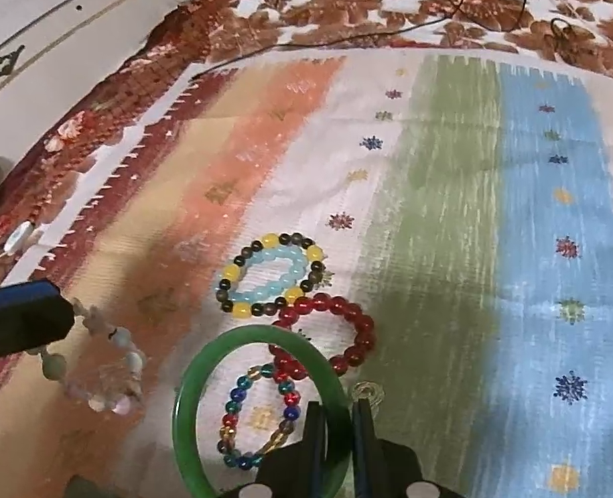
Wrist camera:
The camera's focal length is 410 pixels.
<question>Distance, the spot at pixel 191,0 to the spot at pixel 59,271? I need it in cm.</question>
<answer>approx 86.7cm</answer>
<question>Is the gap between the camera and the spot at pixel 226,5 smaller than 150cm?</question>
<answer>Yes</answer>
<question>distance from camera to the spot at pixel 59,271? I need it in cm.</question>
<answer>It's roughly 40.7cm from the lens.</answer>
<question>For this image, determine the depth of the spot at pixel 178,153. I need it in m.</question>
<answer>0.504m from the camera.</answer>
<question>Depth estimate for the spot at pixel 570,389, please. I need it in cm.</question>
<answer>Roughly 20.8cm from the viewpoint.</answer>
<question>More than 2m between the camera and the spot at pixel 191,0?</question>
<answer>No</answer>
